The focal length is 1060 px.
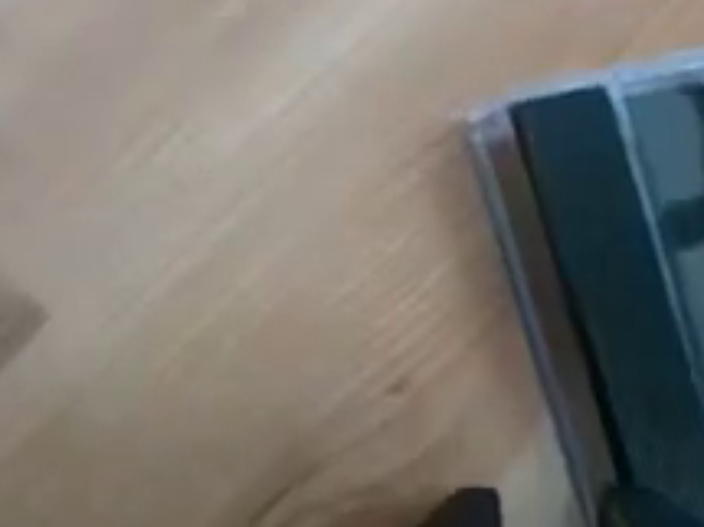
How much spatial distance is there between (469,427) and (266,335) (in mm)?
21

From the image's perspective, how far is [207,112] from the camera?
9.4 cm

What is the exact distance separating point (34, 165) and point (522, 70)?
0.047 metres

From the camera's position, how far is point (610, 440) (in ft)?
0.338

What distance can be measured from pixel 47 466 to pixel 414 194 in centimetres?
4.0

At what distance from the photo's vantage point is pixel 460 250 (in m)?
0.101

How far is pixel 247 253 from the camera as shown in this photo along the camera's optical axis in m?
0.093

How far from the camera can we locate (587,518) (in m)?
0.102

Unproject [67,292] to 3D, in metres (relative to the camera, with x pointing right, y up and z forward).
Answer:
(-0.022, -0.003, 0.087)

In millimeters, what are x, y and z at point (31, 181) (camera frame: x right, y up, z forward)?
(-25, 6, 88)

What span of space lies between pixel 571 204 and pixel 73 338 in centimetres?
4.8

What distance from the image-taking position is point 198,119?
0.094 m

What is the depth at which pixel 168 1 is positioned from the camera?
9.4 cm

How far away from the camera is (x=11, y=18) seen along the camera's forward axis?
0.293ft

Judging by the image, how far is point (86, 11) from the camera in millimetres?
91

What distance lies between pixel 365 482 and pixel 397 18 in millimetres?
43

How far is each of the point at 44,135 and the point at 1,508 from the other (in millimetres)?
30

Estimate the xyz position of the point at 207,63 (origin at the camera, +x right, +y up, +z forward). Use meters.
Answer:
(-0.012, 0.017, 0.094)
